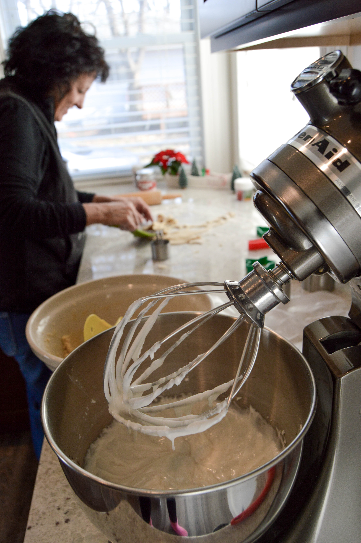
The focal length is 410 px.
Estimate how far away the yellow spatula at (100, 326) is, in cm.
76.0
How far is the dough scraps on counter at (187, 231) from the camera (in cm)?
143.5
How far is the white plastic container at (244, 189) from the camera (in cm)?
172.7
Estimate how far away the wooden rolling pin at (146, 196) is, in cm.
178.5
